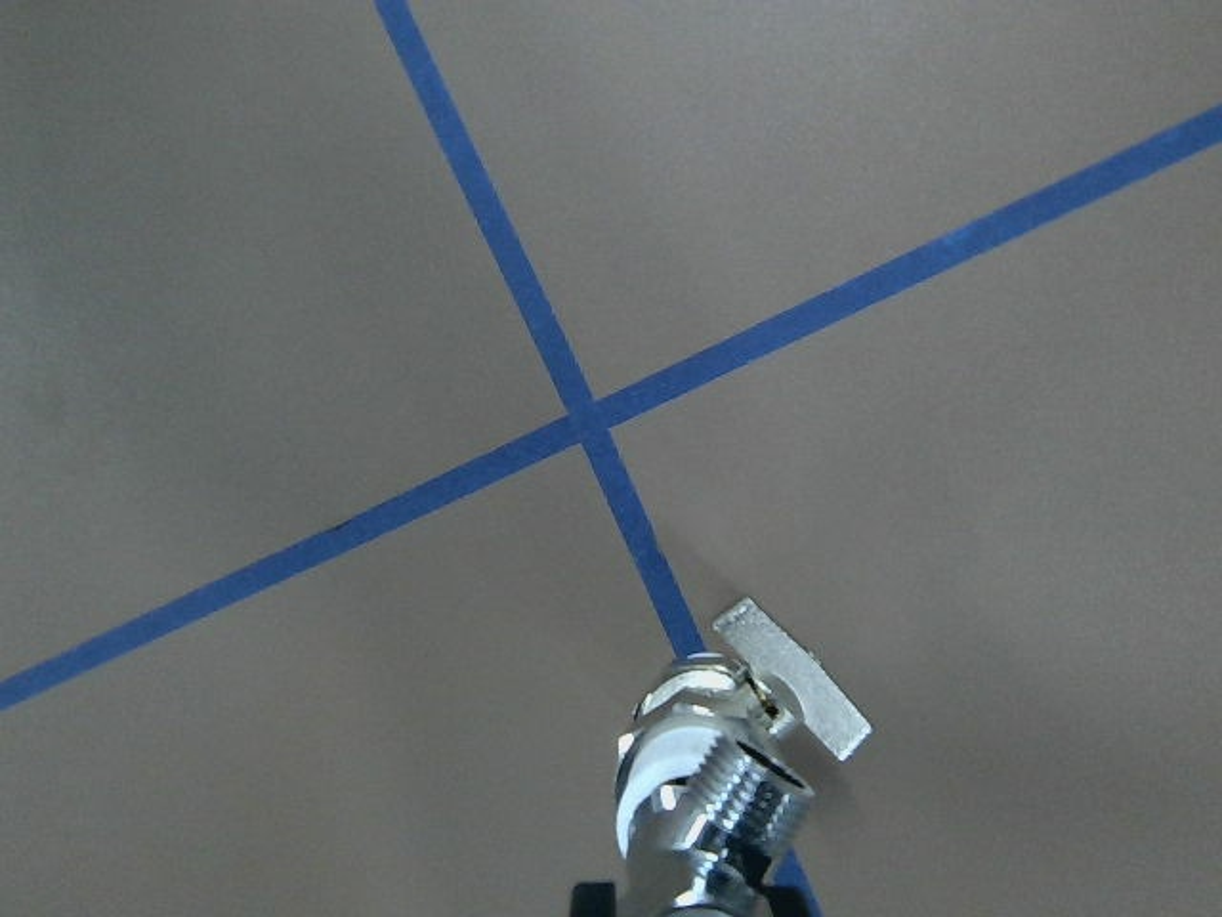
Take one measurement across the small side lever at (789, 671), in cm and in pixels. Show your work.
Physical span ≈ 4.8 cm
Opposite edges: (729, 610), (859, 744)
Span in the image = sqrt((859 - 729)^2 + (744 - 610)^2) = 187 px
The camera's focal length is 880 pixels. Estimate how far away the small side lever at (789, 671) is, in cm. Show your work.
Depth = focal length * physical span / span in the image = 880 * 4.8 / 187 = 22.6 cm
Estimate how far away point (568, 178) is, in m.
0.291
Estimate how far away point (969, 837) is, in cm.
27.2
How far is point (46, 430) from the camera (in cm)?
32.5
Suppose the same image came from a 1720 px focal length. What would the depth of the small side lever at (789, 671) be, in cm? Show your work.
Depth = focal length * physical span / span in the image = 1720 * 4.8 / 187 = 44.1 cm
